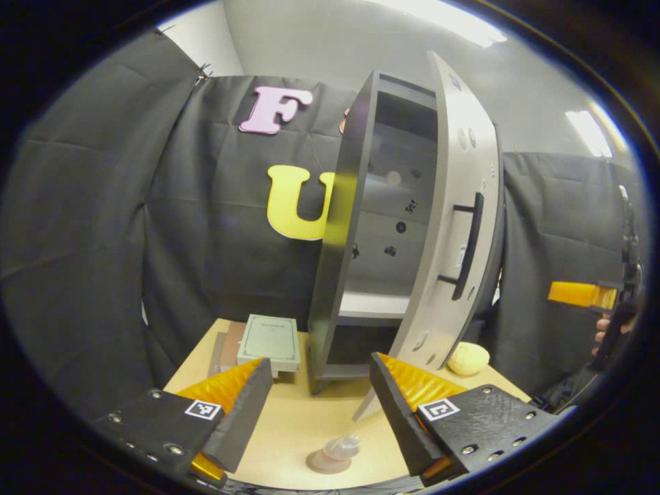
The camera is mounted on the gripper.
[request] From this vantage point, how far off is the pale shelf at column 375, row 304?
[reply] 51.6 cm
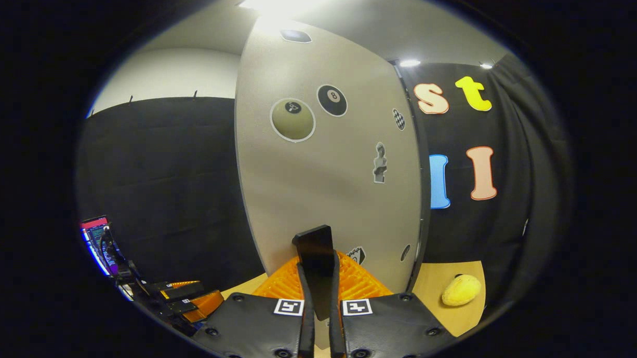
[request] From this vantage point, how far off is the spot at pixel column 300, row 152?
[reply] 13.3 cm
